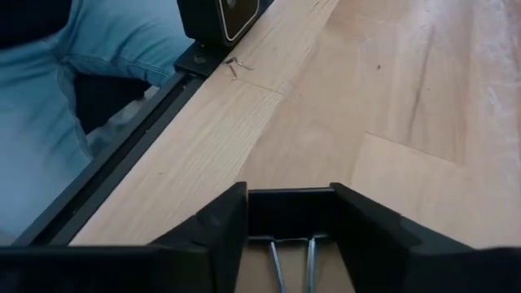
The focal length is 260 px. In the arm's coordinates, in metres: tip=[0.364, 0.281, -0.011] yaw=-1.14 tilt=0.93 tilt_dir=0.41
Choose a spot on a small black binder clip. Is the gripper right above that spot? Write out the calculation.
Small black binder clip: pixel (291, 213)
Spot straight below the gripper: (287, 191)
Error right in the image ≈ 0.000 m
Error up in the image ≈ -0.011 m
Image right, in the arm's axes = (cos(yaw), sin(yaw)) = (cos(-1.14), sin(-1.14)) = (0.418, -0.909)
Image up, in the arm's axes = (-sin(yaw), cos(yaw)) = (0.909, 0.418)
Move = error right × image right + error up × image up = 0.000 × (0.418, -0.909) + (-0.011) × (0.909, 0.418) = (-0.010, -0.005) m
New position = tip + move = (0.364, 0.281) + (-0.010, -0.005) = (0.354, 0.276) m
Length of the move = √((-0.010)² + (-0.005)²) = 0.011 m
Lined up (within 0.02 m)? 0.011 < 0.02, so yes
